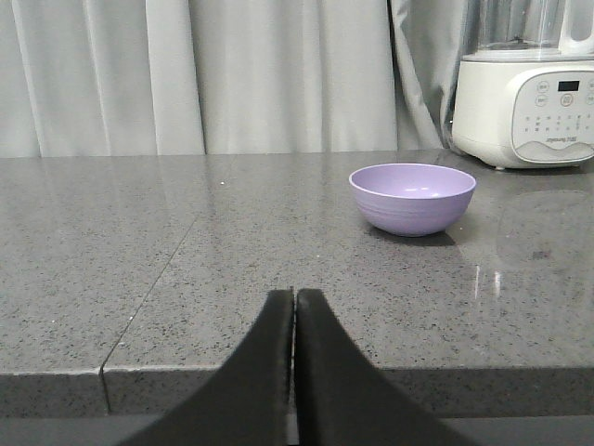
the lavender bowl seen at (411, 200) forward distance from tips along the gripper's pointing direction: 32.0 cm.
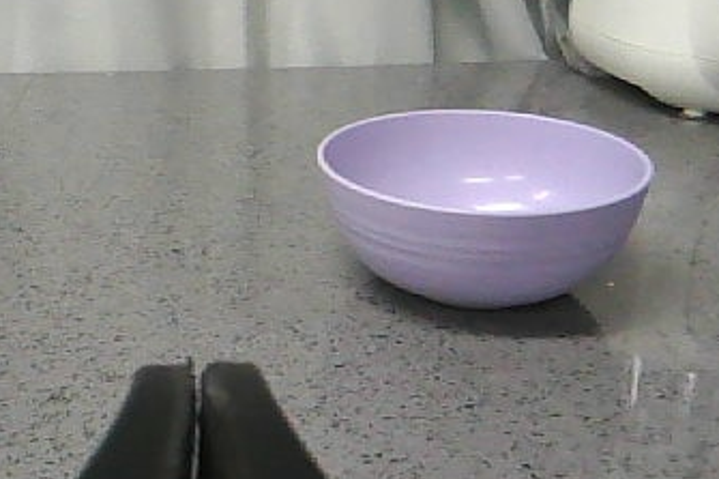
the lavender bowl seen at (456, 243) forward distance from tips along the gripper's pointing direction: 26.1 cm.
